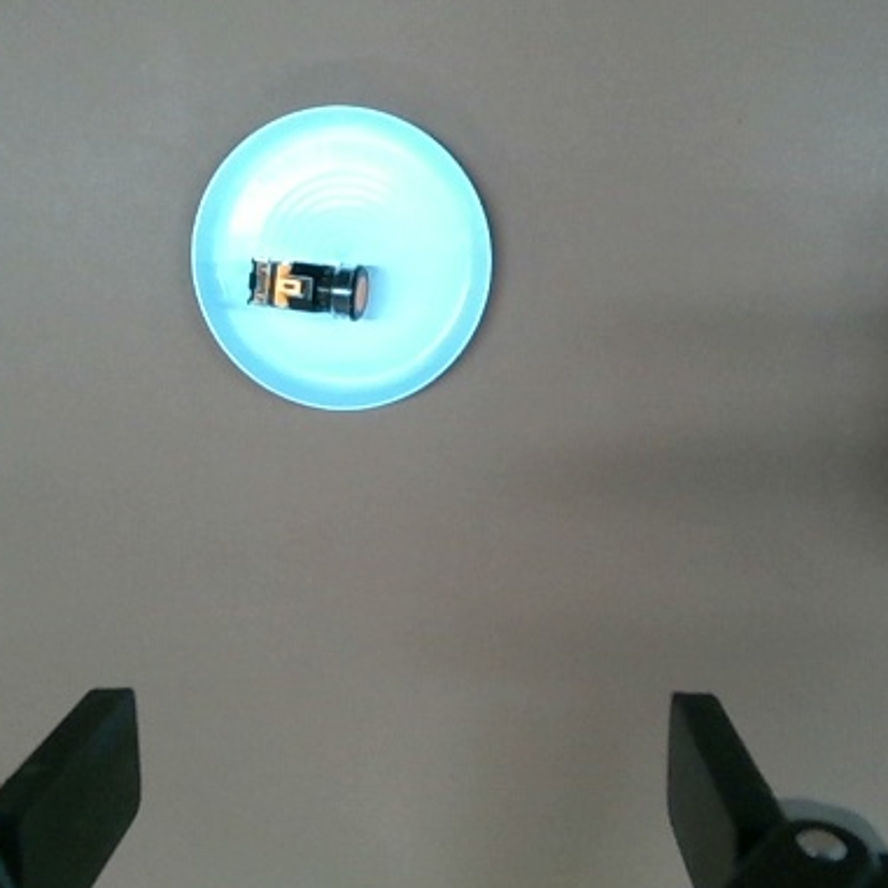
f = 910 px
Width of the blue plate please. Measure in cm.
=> approx. 18.9cm
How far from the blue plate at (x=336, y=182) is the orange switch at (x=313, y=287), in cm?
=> approx. 7.2cm
